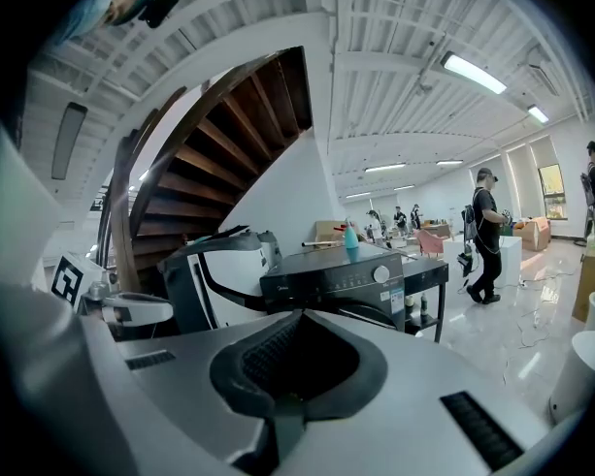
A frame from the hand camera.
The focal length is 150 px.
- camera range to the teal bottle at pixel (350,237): 0.9 m
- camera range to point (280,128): 1.6 m
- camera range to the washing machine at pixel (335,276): 0.5 m
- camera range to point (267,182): 2.0 m
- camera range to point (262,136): 1.6 m
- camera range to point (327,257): 0.7 m
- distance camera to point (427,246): 2.7 m
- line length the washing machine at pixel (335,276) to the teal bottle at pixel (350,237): 0.4 m
